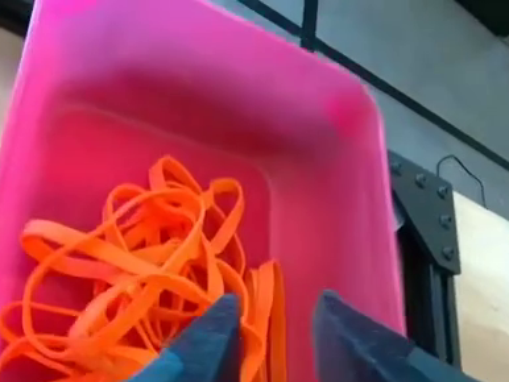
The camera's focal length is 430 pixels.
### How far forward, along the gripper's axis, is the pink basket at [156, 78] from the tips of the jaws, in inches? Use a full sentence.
The forward offset of the pink basket at [156, 78] from the gripper's fingertips along the approach axis is 3.1 in.

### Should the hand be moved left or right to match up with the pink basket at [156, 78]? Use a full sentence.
Relative to the gripper, the pink basket at [156, 78] is on the left.

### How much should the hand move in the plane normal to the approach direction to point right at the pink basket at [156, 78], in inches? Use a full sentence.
To center the pink basket at [156, 78] on the tool axis, the gripper moves 1.7 in left and 2.2 in up.

